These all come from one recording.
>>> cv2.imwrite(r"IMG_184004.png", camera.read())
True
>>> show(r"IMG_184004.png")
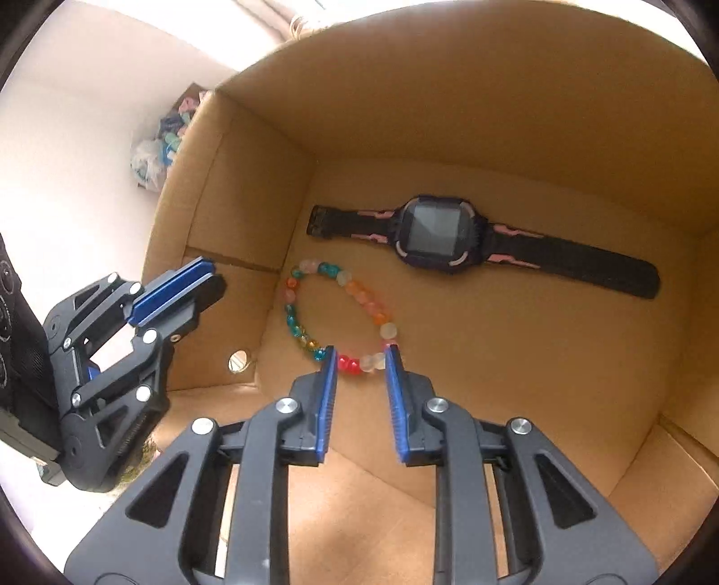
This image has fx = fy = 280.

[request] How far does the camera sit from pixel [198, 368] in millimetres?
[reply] about 180 mm
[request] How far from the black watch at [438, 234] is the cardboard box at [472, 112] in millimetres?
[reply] about 69 mm
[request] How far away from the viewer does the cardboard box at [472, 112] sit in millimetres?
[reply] about 94 mm
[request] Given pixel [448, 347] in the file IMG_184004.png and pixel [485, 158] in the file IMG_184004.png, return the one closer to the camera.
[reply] pixel [485, 158] in the file IMG_184004.png
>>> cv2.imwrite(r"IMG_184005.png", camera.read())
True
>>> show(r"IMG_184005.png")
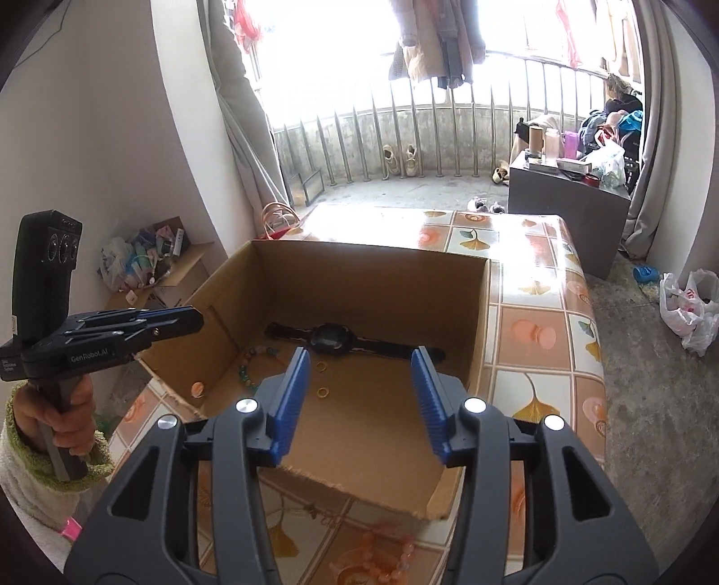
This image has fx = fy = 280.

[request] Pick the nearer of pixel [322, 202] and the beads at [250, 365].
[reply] the beads at [250, 365]
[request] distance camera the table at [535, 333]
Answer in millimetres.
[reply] about 285 mm
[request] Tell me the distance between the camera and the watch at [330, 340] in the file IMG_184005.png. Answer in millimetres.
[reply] about 322 mm
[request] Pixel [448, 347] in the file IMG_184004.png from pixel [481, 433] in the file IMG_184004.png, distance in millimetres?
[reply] about 87 mm
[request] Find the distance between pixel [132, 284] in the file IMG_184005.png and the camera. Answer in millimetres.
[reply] about 839 mm
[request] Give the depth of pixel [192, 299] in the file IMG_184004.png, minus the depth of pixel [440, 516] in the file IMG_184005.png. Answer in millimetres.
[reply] 44 mm
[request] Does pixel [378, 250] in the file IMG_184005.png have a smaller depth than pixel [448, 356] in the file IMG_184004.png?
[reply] no
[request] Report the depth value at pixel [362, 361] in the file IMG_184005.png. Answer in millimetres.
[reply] about 308 mm
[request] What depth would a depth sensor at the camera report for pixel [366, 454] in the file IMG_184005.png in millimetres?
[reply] about 224 mm
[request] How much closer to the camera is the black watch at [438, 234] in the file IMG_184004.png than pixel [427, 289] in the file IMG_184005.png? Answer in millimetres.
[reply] 138 mm
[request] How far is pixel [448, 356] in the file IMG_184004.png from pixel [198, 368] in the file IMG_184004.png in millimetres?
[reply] about 181 mm
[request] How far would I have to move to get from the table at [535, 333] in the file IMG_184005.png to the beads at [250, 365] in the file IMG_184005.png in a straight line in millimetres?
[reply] about 361 mm
